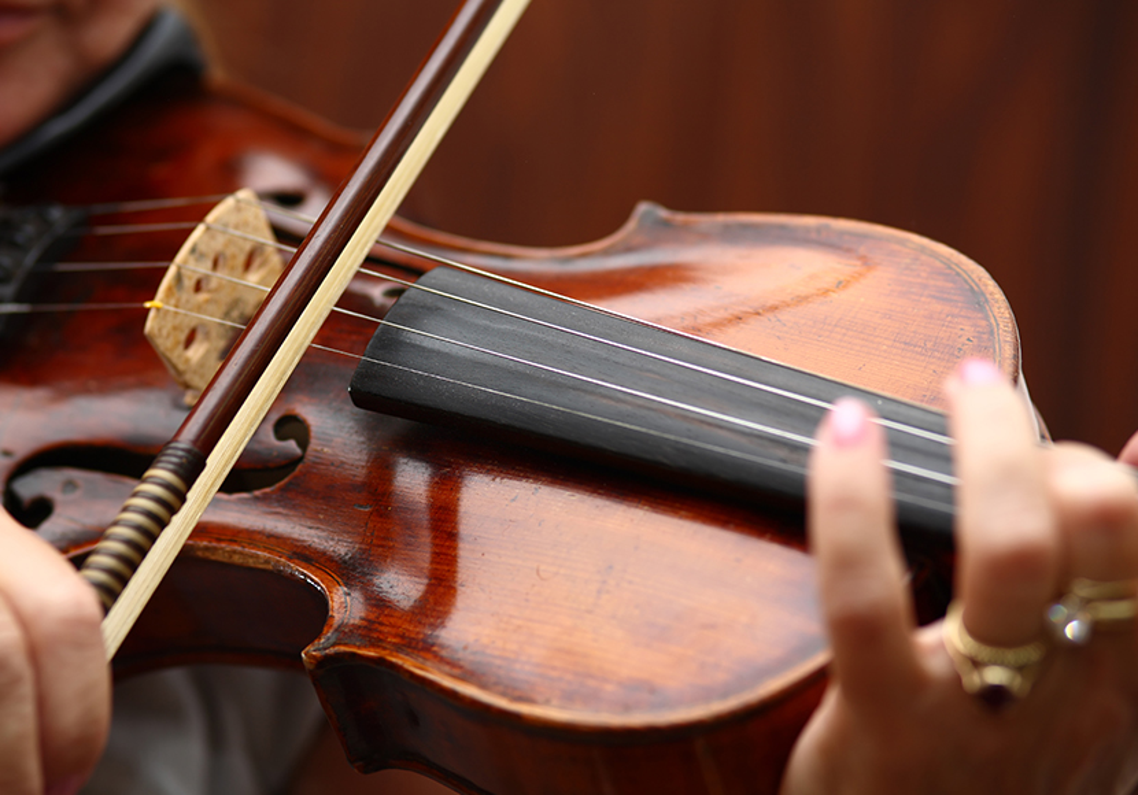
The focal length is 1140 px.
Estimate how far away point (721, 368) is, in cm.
21.2
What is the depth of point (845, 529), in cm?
15.6
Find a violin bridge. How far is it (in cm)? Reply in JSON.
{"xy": [214, 291], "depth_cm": 25.3}
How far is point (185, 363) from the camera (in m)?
0.246
